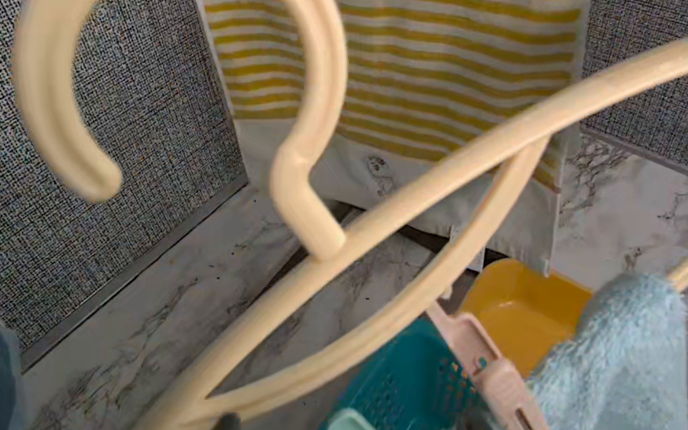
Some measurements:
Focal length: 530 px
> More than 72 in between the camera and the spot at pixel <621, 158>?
no
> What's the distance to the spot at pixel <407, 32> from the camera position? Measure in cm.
39.3 cm
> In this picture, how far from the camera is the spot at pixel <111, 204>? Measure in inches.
26.1 in
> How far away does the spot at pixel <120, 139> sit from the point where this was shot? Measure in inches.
24.9 in
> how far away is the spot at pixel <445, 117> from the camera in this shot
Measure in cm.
43.3 cm
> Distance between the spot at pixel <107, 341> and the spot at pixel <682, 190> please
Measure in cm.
75.4 cm
